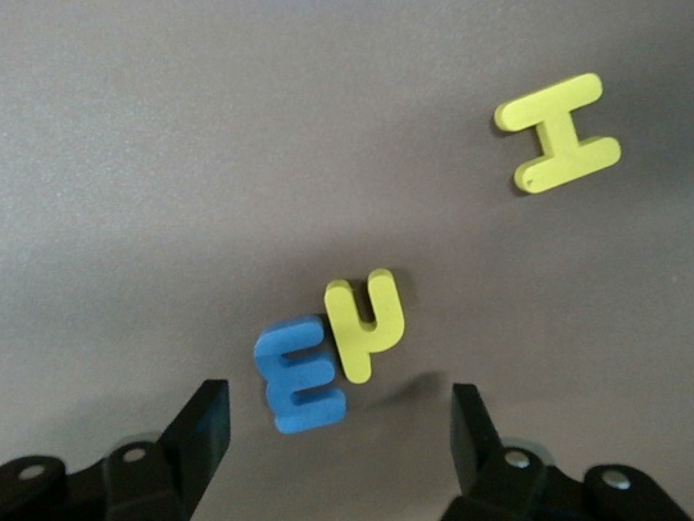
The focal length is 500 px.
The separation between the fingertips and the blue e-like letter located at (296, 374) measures 0.02 m.
